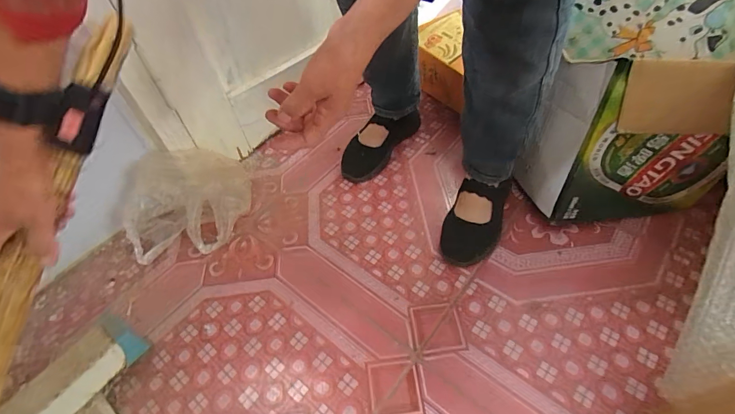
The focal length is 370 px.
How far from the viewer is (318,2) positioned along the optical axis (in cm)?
77.4

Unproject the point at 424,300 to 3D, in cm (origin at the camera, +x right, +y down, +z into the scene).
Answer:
(9.1, 15.0, 59.6)

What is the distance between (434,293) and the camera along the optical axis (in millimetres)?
602

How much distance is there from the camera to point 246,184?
2.411ft

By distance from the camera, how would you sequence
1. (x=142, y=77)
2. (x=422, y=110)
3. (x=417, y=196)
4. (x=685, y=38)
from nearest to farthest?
(x=685, y=38) → (x=142, y=77) → (x=417, y=196) → (x=422, y=110)

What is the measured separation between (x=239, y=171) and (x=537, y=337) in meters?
0.595

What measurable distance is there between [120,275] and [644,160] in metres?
0.888

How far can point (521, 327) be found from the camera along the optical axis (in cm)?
55.5

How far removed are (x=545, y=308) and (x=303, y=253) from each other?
562 millimetres

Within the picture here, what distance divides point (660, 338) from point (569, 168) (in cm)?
26.9

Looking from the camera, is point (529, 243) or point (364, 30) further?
point (529, 243)

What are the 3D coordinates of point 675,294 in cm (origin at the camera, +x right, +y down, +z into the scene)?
(45.6, 12.9, 55.0)

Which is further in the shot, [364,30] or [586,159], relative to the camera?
[586,159]

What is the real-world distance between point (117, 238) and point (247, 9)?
499 millimetres

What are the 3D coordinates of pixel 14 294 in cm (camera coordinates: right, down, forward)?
(-37.1, 9.1, 39.0)

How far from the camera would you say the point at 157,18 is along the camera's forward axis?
0.562 metres

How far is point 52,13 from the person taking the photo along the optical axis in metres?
0.312

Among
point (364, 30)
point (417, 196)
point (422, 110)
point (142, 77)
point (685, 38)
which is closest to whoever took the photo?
point (364, 30)

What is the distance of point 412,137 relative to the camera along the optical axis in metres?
0.836

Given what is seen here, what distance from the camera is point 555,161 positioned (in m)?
0.586

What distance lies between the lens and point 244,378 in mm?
544

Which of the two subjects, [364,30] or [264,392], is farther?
[264,392]

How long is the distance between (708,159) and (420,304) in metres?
0.485
